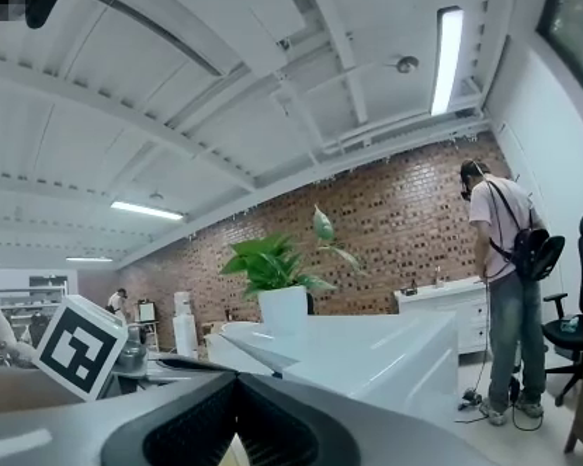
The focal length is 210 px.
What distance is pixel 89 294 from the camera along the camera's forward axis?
3178mm

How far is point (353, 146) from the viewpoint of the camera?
2.940 metres

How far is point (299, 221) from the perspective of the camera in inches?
120.36

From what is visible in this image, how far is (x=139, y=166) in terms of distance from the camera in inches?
90.31

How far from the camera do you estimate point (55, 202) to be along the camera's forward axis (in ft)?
6.894

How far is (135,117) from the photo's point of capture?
160.1cm

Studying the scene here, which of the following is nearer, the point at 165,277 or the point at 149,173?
the point at 149,173

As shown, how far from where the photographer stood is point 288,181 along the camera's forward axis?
3.219 meters

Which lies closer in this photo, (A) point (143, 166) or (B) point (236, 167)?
(A) point (143, 166)

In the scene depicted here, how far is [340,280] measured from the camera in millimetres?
2697

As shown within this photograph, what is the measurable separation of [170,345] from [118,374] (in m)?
4.830

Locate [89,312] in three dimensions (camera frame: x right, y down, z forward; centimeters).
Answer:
(-14.8, 5.4, 10.5)

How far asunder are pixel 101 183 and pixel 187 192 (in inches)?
53.62

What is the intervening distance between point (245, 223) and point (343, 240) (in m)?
1.557

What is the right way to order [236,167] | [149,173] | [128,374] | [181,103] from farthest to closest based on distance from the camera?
[236,167] > [149,173] > [181,103] > [128,374]

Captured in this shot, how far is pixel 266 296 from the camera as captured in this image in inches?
14.42

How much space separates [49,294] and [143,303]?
2.194 metres

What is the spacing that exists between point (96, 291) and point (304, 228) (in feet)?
15.270

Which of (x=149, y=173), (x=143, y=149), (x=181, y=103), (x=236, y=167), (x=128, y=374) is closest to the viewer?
(x=128, y=374)

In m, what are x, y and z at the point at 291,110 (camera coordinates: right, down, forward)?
(0.042, -1.316, 2.228)

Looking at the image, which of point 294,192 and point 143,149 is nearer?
point 143,149

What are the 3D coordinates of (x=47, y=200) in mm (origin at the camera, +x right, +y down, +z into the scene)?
(-3578, -730, 1947)

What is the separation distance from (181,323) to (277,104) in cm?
345.9
